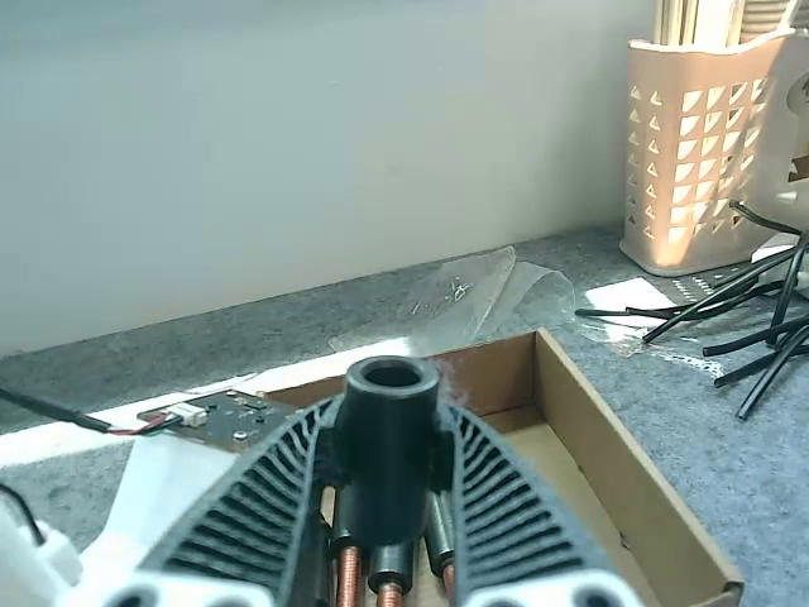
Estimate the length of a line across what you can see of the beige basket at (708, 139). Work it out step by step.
True size ≈ 15.7 cm
Edges: (710, 268), (719, 49)
Size in the image = √((719 − 710)² + (268 − 49)²) = 219 px
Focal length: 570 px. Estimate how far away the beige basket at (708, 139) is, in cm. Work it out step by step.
Distance from the camera = focal length × true size ÷ size in the image = 570 × 15.7 ÷ 219 = 40.9 cm
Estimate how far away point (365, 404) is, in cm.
10.9
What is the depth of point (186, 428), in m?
0.162
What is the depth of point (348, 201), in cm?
46.5
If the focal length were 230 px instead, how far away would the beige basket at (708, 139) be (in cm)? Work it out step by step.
Distance from the camera = focal length × true size ÷ size in the image = 230 × 15.7 ÷ 219 = 16.5 cm
